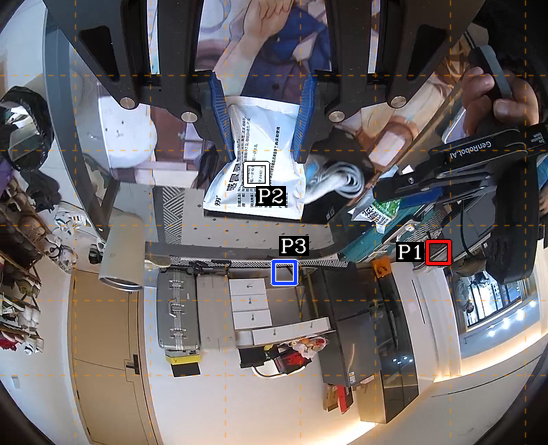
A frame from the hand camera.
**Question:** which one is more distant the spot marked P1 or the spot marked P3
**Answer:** The spot marked P3.

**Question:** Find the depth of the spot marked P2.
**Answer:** About 0.14 m.

